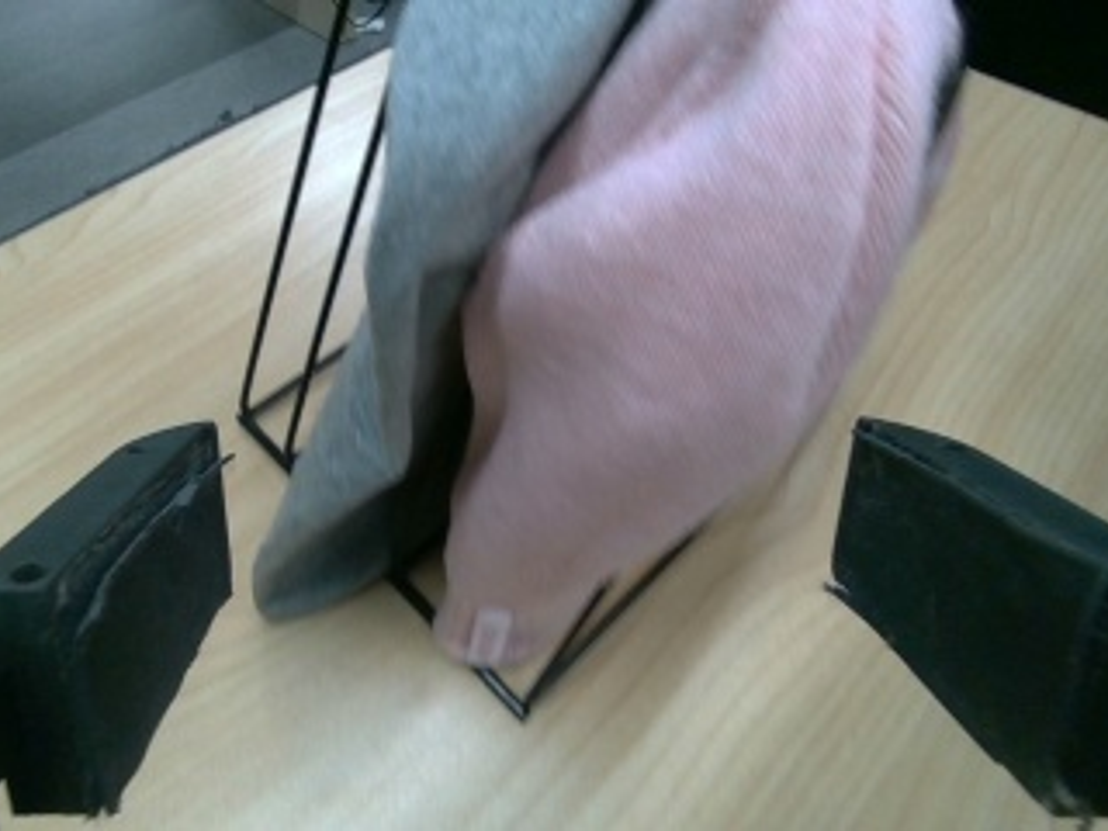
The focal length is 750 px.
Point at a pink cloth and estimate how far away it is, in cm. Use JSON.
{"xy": [676, 299], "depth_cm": 13.3}
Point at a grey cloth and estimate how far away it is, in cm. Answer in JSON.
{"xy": [496, 60], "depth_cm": 13.5}
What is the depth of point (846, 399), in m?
0.310
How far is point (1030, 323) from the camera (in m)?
0.332
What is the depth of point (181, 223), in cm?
37.6
